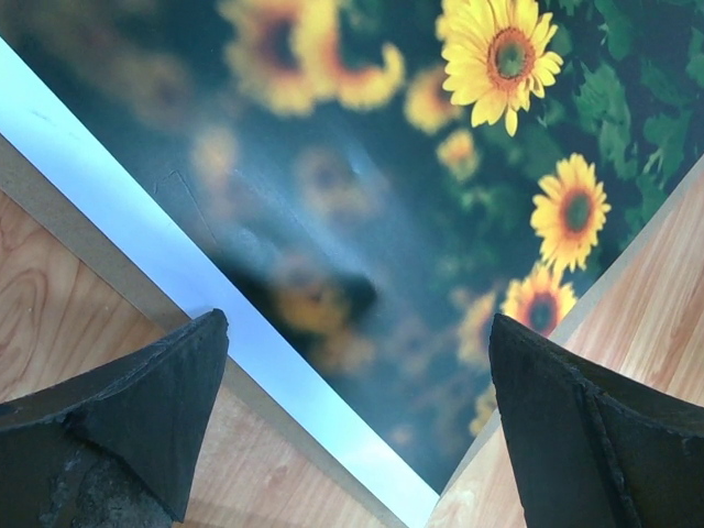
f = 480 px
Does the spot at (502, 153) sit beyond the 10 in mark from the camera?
No.

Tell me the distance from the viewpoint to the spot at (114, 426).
0.082 m.

